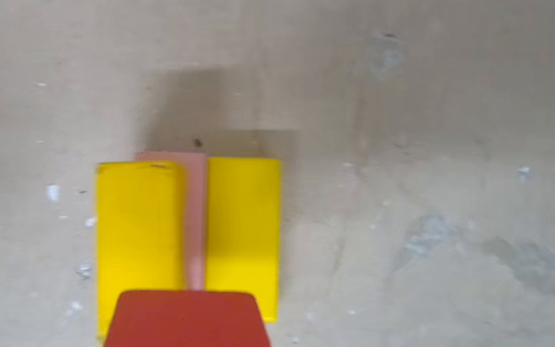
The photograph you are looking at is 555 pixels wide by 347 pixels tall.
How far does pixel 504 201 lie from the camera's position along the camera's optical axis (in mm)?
195

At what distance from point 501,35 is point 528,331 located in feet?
0.347

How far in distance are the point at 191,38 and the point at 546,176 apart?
0.146 metres

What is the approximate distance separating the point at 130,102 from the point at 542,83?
163mm

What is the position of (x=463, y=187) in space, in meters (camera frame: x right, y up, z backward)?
(0.068, -0.004, -0.194)

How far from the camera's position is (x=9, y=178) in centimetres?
18.3

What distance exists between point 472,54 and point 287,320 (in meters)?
0.123

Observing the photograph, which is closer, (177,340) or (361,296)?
(177,340)

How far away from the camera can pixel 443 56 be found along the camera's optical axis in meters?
0.195

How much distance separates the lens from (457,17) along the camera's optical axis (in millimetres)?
195

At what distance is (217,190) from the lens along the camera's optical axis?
0.174 metres

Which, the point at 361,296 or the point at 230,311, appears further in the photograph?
the point at 361,296

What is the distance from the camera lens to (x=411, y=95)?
19.4cm

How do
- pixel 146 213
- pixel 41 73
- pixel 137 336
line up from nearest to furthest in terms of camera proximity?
pixel 137 336 → pixel 146 213 → pixel 41 73

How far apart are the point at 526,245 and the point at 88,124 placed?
0.180 m

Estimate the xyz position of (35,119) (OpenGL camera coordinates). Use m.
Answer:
(-0.110, 0.023, -0.184)

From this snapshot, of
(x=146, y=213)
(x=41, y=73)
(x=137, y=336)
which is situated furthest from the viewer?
(x=41, y=73)

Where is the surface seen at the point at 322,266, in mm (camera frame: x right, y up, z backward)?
(16, -35, -191)

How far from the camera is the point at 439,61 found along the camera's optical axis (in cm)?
19.5

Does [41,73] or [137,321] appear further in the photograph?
[41,73]

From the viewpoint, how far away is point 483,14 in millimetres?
196

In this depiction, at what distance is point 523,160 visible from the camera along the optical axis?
0.196m

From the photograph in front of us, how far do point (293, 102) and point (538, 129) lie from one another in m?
0.091
